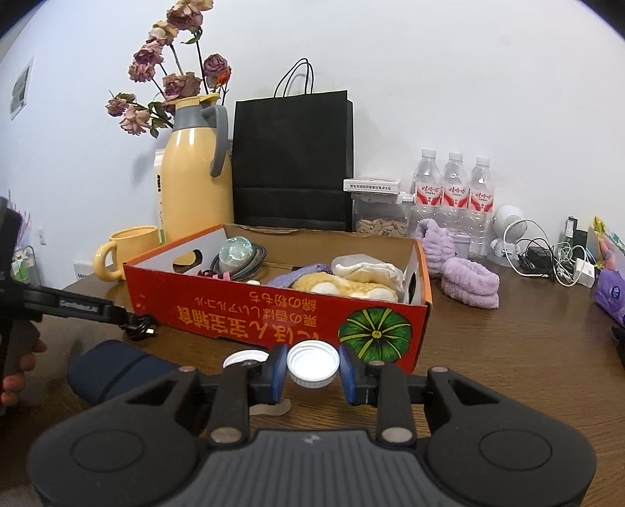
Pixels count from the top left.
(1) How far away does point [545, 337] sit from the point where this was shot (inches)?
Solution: Depth: 11 inches.
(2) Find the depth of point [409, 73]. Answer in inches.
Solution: It's about 20 inches away.
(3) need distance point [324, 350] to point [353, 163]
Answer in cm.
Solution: Roughly 53 centimeters in a straight line.
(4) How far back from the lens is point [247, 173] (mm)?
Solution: 579 millimeters, roughly.
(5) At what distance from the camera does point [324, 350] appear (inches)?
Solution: 5 inches or so.
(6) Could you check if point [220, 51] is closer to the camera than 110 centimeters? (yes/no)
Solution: yes
